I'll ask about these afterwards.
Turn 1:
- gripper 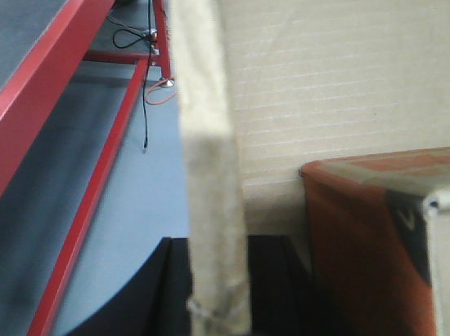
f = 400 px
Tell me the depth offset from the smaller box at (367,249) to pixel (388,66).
10.3 cm
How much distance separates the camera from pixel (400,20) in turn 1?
24.7 cm
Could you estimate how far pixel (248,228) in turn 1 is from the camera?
25.0 cm
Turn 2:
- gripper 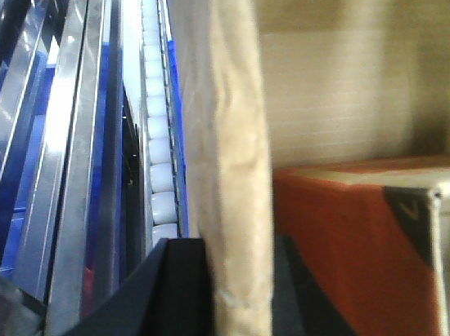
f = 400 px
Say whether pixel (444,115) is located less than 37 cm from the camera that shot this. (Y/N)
Y
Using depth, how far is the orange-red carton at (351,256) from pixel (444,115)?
18.7 cm
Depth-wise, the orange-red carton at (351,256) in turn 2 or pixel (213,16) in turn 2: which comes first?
Pixel (213,16) in turn 2
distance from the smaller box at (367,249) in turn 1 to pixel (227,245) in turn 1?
8.6 cm
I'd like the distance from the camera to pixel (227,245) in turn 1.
7.6 cm
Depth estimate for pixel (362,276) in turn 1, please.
15.8 cm
